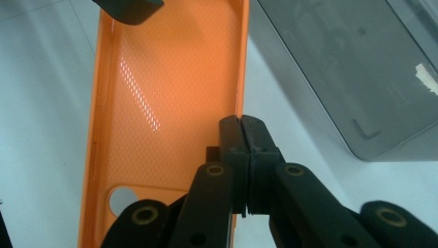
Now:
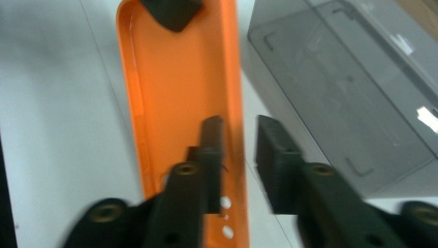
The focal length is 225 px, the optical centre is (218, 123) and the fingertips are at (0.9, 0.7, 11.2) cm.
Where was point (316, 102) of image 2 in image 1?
[323, 61]
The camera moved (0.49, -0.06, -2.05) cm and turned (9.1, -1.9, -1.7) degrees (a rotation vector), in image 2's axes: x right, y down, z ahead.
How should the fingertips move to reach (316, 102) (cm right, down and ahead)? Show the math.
Match in image 1: (323, 61)
Lens distortion: small
Corrected for the turn = (323, 61) rotated by (-9.1, 1.9, 1.7) degrees = (330, 101)
Parallax in x = 330 − 316 = 14 px
Pixels from centre = 330 − 218 = 112 px
Depth = (focal length × move right − pixels from centre × move ahead) ÷ parallax = (225 × 0.49 − 112 × (-2.05)) ÷ 14 = (110.25 − (-229.6)) ÷ 14 = 339.85 ÷ 14 = 24.3 cm
Right of the camera = (x − centre x) × depth ÷ focal length = (316 − 218) × 24.3 ÷ 225 = 10.6 cm
Down from the camera = (y − centre y) × depth ÷ focal length = (102 − 123) × 24.3 ÷ 225 = -2.3 cm
From the fingertips = (right, down, depth) − fingertips = (10.6, -2.3, 24.3) − (0.9, 0.7, 11.2) = (9.7, -3.0, 13.1) cm
Is that point where the fingertips would close? no
